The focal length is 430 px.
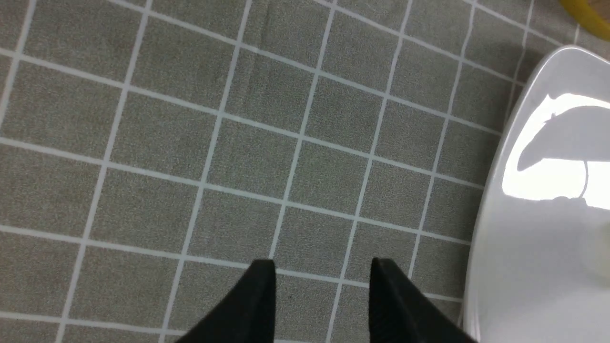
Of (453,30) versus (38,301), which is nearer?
(38,301)

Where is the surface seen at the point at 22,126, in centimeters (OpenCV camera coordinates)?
(-13.3, -2.3, 20.1)

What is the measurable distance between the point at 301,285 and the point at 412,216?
3.36 inches

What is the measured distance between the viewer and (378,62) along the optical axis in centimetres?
26.6

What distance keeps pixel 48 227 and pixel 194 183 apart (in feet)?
0.23

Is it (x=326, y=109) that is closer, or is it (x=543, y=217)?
(x=326, y=109)

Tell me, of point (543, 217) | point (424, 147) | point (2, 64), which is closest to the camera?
point (2, 64)

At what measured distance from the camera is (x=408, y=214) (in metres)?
0.28

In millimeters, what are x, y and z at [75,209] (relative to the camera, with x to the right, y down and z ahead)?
(-113, 16, 210)

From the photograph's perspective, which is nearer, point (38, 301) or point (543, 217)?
point (38, 301)

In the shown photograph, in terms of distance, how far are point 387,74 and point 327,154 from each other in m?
0.07

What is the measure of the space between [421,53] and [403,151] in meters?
0.06

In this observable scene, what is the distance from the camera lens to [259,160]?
24.2cm

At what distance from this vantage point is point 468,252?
29.7cm

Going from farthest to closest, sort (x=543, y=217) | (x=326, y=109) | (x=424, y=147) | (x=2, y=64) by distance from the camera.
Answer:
(x=543, y=217) > (x=424, y=147) > (x=326, y=109) > (x=2, y=64)

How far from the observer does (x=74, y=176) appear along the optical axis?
8.26 inches

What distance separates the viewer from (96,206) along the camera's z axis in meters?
0.21

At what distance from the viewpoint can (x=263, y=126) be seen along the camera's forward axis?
0.24 m

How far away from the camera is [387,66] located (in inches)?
10.58

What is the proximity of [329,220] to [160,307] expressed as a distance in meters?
0.10

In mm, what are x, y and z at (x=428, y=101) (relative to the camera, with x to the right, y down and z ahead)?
(79, -49, 281)

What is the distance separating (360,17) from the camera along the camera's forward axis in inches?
10.27

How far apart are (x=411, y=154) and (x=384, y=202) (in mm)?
37
